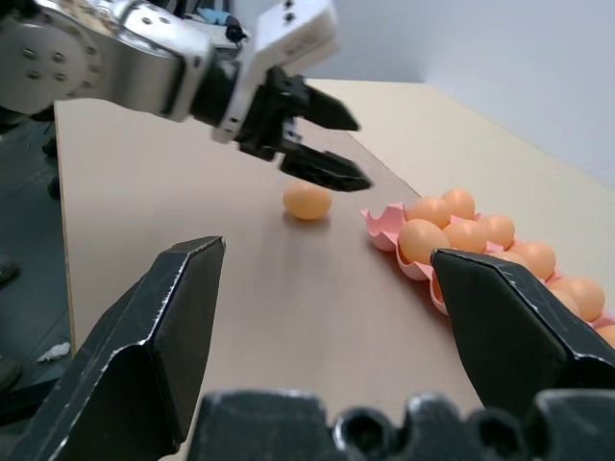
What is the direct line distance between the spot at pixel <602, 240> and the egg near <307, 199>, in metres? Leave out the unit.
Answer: 0.384
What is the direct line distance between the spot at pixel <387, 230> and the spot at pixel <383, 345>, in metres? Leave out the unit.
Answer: 0.132
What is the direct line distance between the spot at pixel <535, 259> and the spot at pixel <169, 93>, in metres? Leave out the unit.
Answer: 0.328
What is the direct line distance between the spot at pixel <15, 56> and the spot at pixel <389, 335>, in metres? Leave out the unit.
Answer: 0.296
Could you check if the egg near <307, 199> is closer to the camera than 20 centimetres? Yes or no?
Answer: no
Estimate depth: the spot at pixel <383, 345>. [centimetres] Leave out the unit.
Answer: 28.7
